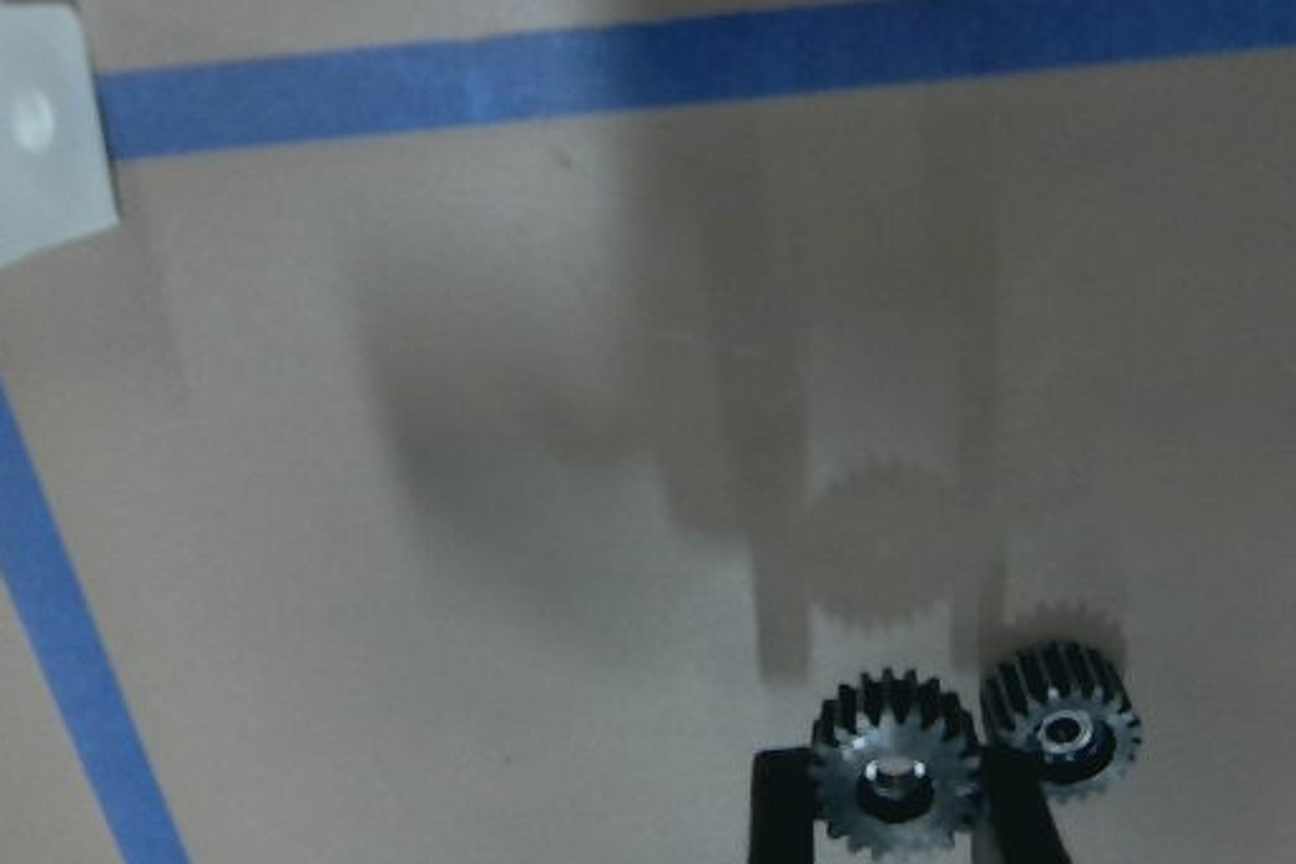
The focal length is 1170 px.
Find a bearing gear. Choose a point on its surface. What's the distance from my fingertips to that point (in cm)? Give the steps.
Where the fingertips would meet: pixel (890, 821), depth ≈ 16.0 cm
Bearing gear: pixel (898, 738), depth ≈ 14.6 cm
Ahead = object depth - fingertip depth = 14.6 - 16.0 = -1.4 cm
Right of the fingertips ≈ 0.0 cm
Down from the fingertips ≈ -1.5 cm
Total distance = √(ahead² + right² + down²) = √((-1.4)² + 0.0² + (-1.5)²) = 2.1 cm
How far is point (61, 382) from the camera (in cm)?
15.0
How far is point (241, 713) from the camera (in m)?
0.171
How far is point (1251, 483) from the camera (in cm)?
16.4
